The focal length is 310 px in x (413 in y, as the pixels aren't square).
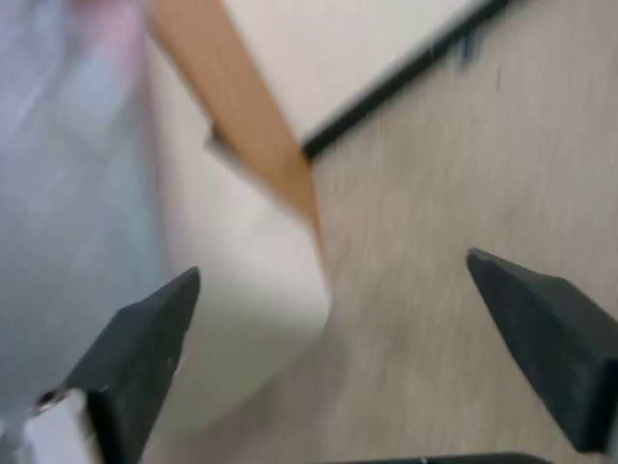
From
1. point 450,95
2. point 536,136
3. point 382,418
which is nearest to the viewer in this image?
point 382,418

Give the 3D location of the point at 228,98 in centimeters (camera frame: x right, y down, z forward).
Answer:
(-12.0, -14.7, 46.1)

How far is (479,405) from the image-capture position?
1.168 ft

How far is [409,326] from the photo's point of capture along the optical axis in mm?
452

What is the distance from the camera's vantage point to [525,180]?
487 mm

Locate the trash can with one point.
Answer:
(258, 309)

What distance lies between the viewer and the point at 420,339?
0.432 meters

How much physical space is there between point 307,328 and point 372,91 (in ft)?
2.022

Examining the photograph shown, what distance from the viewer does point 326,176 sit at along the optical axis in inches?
30.42

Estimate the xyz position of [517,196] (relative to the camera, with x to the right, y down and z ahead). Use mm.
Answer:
(319, -41, 479)

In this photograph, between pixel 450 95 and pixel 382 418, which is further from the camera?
pixel 450 95

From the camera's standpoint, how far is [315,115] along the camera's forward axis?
2.666ft

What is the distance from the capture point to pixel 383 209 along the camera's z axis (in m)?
0.615

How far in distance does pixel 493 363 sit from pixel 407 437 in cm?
12.1

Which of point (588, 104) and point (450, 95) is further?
point (450, 95)

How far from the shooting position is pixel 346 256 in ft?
1.967

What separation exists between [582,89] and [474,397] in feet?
1.457

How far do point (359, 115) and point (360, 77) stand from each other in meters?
0.075
